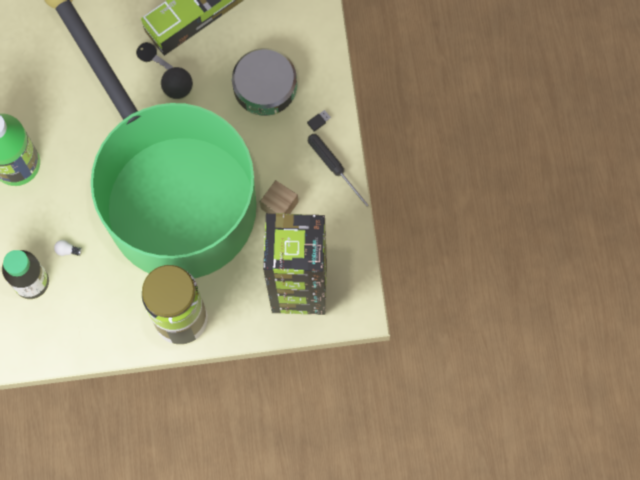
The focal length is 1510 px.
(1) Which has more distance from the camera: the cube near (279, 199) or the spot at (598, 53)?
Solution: The spot at (598, 53)
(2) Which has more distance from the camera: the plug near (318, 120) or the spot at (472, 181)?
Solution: The spot at (472, 181)
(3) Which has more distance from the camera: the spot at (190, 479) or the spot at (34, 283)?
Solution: The spot at (190, 479)
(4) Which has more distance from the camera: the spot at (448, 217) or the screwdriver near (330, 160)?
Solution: The spot at (448, 217)
